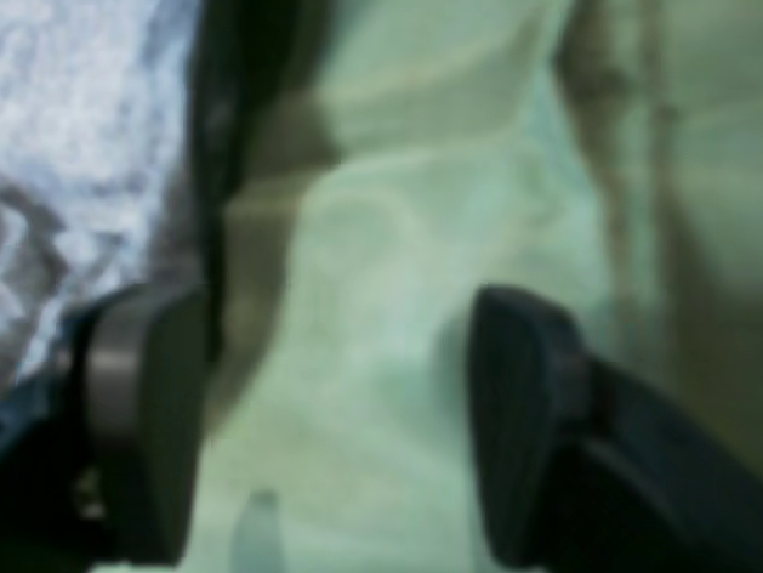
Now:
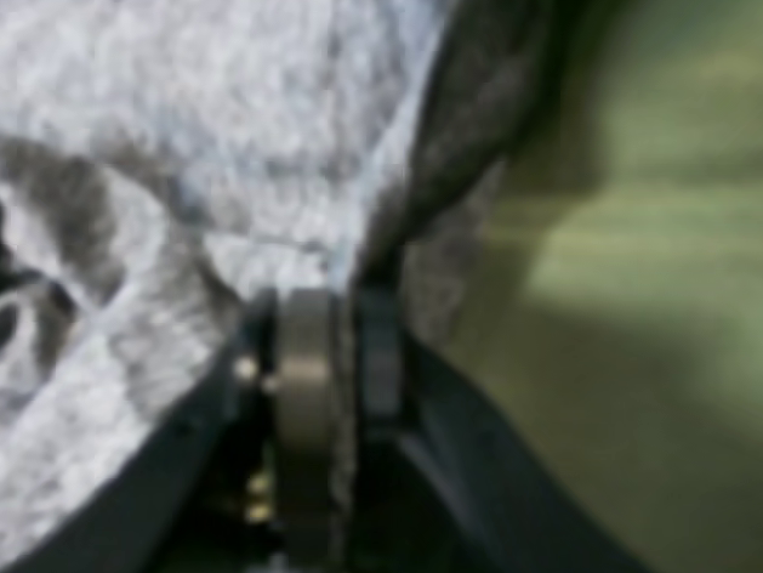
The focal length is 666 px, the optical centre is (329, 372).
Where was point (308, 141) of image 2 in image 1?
[115, 169]
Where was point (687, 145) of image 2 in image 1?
[330, 136]
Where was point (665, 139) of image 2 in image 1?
[318, 134]
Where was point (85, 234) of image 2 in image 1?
out of view
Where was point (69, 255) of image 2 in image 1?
out of view
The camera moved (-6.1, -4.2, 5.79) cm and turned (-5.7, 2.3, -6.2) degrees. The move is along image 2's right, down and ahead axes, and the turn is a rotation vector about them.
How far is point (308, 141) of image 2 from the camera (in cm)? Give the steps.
Same point in image 1: (115, 169)
Lens distortion: small
With the camera's turn undone = (115, 169) rotated by (5.7, -2.3, 6.2) degrees = (104, 66)
Parallax in x = 104 - 308 = -204 px
Pixels from centre = 104 - 329 = -225 px
Depth = (focal length × move right - pixels from centre × move ahead) / parallax = (666 × (-6.1) - (-225) × 5.79) / (-204) = (-4062.6 - (-1302.75)) / (-204) = -2759.85 / (-204) = 13.5 cm
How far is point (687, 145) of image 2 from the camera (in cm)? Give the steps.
Same point in image 1: (330, 136)
Lens distortion: small
With the camera's turn undone = (330, 136) rotated by (5.7, -2.3, 6.2) degrees = (333, 59)
Parallax in x = 333 - 687 = -354 px
Pixels from centre = 333 - 329 = 4 px
Depth = (focal length × move right - pixels from centre × move ahead) / parallax = (666 × (-6.1) - 4 × 5.79) / (-354) = (-4062.6 - 23.16) / (-354) = -4085.76 / (-354) = 11.5 cm
